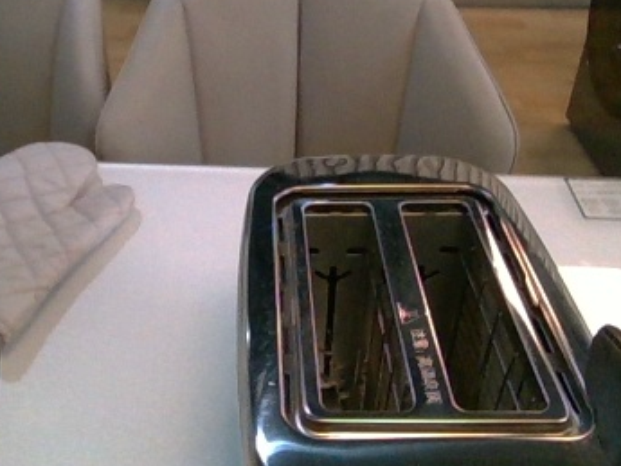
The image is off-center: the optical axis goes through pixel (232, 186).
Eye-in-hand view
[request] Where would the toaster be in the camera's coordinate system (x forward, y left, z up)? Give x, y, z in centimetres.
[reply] 26.0, -7.1, -10.2
